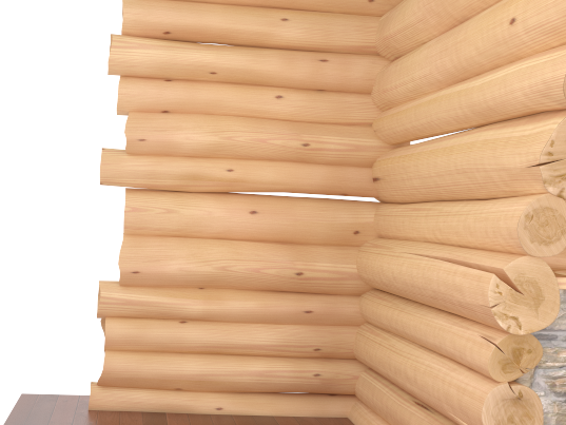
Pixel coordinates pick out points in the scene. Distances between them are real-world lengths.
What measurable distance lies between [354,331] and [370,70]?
2350 millimetres

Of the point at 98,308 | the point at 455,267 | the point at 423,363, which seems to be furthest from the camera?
the point at 98,308

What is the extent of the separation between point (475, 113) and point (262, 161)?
271 cm

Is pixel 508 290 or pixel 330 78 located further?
pixel 330 78

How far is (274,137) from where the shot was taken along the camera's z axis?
8.28m

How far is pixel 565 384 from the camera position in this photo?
18.2ft

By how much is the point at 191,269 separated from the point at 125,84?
5.59ft

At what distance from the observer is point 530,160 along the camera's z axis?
5.27 m

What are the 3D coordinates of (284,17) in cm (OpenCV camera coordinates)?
(1, -171, 828)

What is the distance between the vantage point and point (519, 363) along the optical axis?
5455mm

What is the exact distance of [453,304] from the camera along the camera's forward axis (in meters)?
6.05

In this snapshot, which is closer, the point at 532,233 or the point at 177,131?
the point at 532,233

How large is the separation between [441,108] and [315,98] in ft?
6.31

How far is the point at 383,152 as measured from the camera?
27.7 ft

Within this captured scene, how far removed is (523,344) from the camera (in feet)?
18.0

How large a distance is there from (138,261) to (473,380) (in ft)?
11.4

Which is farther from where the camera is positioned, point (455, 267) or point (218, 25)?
point (218, 25)

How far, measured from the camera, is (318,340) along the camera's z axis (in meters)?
8.43

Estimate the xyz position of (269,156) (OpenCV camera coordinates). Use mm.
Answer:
(-124, -498, 8359)

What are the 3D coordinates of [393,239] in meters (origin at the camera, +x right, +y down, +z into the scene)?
(0.94, 0.23, 7.96)

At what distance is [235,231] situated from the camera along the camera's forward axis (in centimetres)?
833

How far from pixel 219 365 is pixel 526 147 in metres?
3.91

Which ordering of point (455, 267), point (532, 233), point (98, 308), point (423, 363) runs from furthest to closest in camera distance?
point (98, 308) > point (423, 363) > point (455, 267) > point (532, 233)
